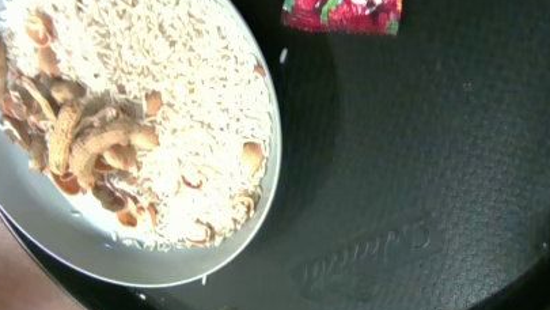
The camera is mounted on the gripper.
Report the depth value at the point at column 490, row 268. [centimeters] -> It's roughly 21.7 cm from the lens.
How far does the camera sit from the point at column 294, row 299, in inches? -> About 10.2 in.
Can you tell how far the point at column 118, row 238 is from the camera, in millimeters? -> Roughly 280 mm from the viewpoint.
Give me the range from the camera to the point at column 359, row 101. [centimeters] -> The depth is 21.5 cm.
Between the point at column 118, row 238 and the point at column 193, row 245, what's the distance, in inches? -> Best guess: 2.0 in.
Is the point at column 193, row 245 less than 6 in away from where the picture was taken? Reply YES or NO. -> NO
